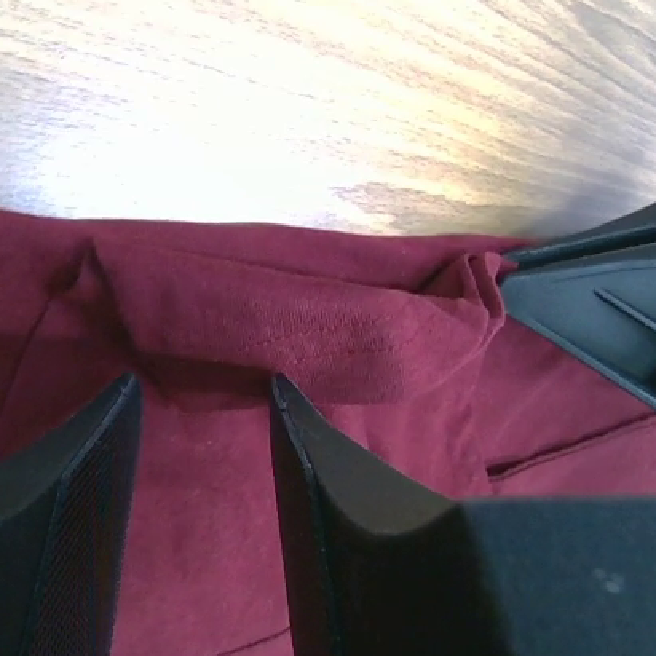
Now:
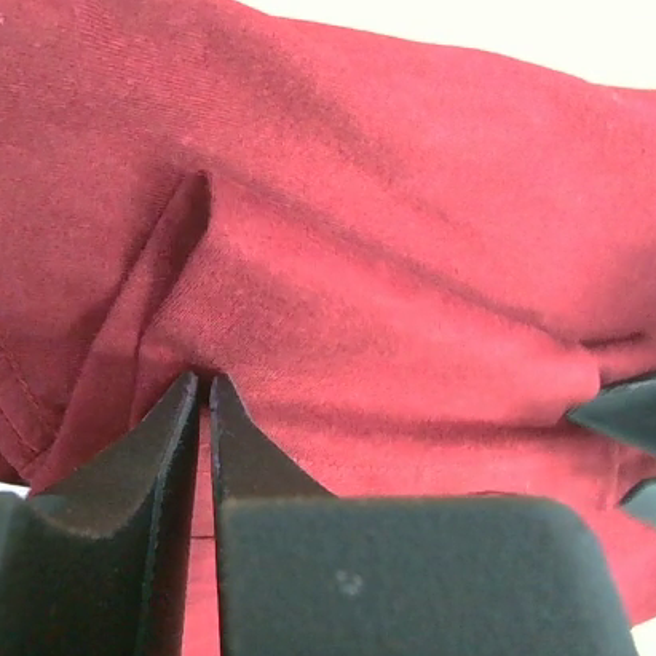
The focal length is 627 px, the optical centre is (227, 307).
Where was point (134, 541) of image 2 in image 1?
on the gripper
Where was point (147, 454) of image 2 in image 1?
on the gripper
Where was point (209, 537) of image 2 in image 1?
on the gripper
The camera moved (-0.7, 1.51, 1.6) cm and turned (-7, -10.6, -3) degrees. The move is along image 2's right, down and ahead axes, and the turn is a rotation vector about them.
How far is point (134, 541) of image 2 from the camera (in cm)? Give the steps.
Match in image 1: it moves with the camera, so can't triangulate
Depth by eye ≈ 5.1 cm
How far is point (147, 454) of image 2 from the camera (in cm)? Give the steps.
Match in image 1: it moves with the camera, so can't triangulate
Depth by eye ≈ 9.4 cm
